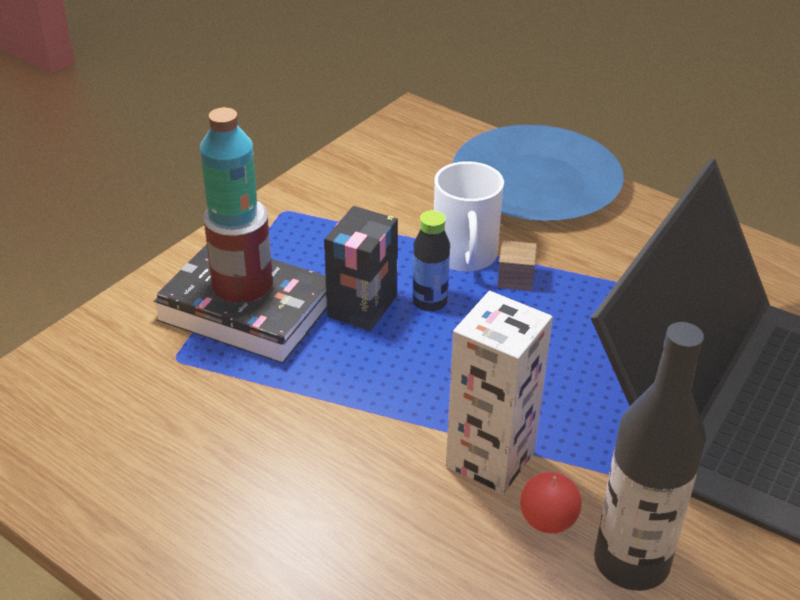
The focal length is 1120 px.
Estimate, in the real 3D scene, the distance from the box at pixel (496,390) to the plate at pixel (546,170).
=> 0.63 metres
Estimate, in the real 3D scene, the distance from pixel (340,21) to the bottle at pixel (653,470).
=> 2.76 metres
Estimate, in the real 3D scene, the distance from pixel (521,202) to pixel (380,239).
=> 0.34 metres
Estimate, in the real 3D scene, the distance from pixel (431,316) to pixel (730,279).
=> 0.36 metres
